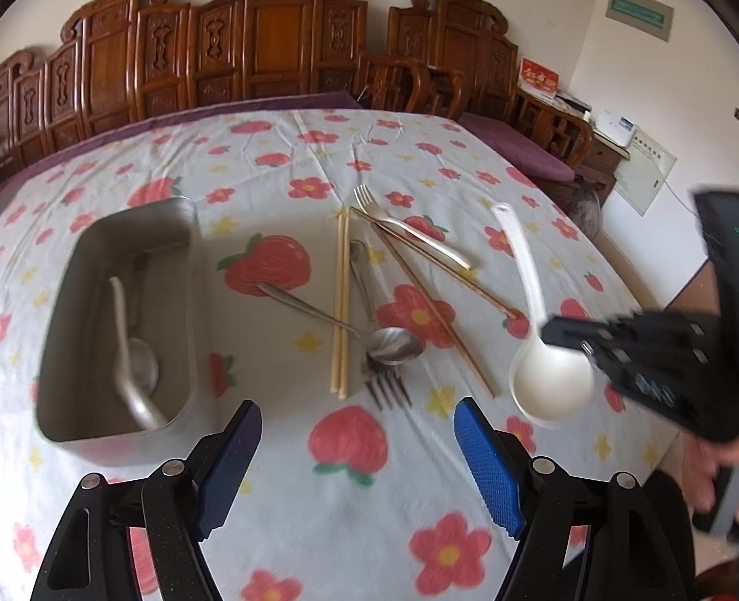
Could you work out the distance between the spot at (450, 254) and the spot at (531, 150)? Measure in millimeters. 1025 mm.
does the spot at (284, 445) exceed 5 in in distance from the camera Yes.
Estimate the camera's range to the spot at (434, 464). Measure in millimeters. 179 mm.
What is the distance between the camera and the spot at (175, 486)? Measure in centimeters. 5.7 cm.
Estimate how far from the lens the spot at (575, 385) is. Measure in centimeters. 17.1 cm.
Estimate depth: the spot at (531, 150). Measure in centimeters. 99.3 cm.
